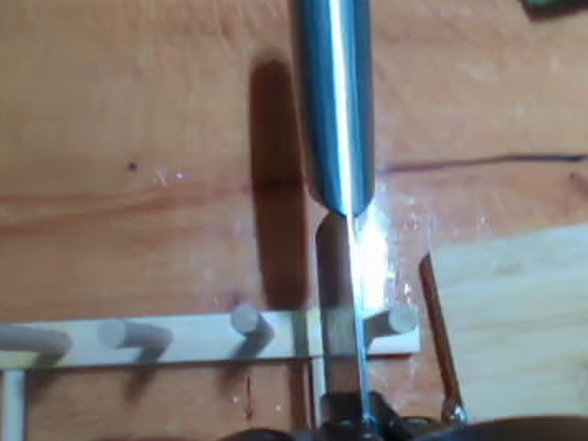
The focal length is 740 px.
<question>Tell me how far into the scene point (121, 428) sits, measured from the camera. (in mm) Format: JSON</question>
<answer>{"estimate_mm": 290}</answer>
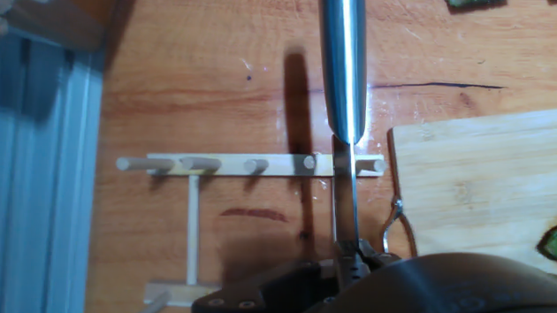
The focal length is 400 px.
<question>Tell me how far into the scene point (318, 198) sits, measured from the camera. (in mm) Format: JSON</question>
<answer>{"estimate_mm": 371}</answer>
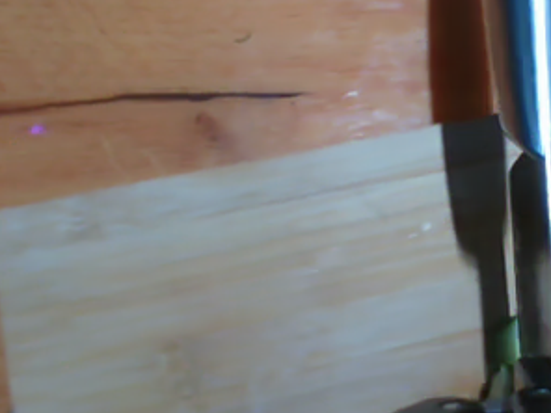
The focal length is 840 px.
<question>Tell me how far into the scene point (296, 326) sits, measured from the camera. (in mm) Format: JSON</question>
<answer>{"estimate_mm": 281}</answer>
